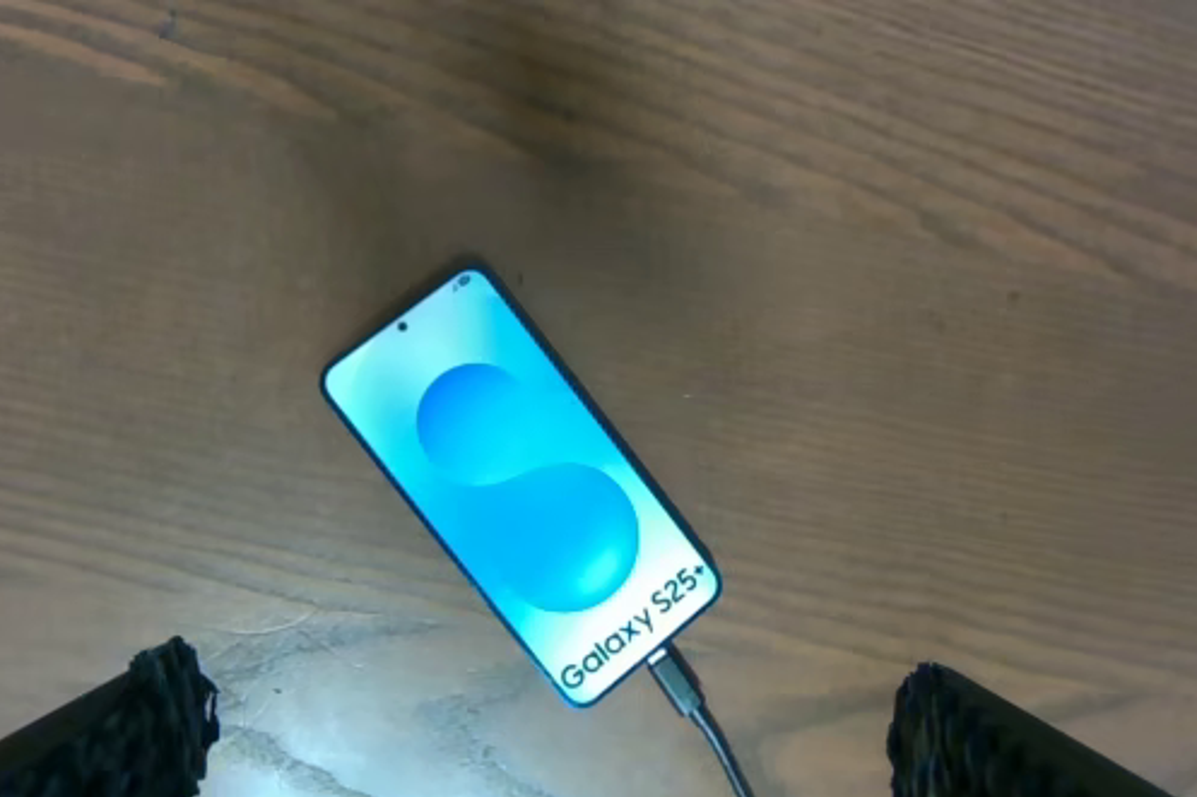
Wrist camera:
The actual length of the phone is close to 15.5 centimetres.
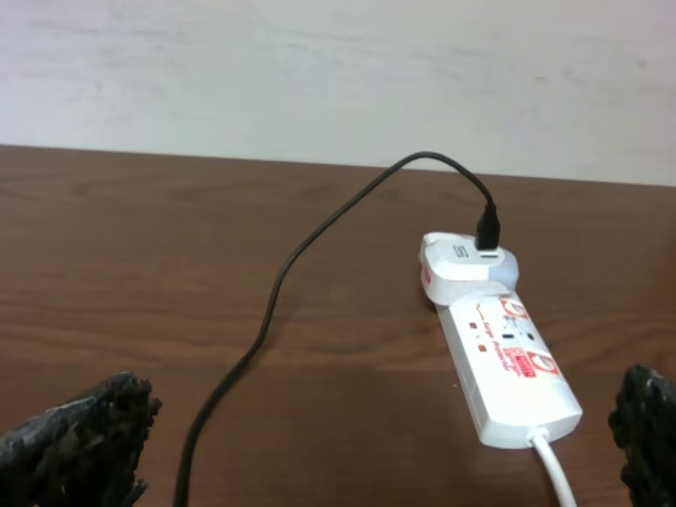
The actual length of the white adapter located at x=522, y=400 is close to 15.1 centimetres.
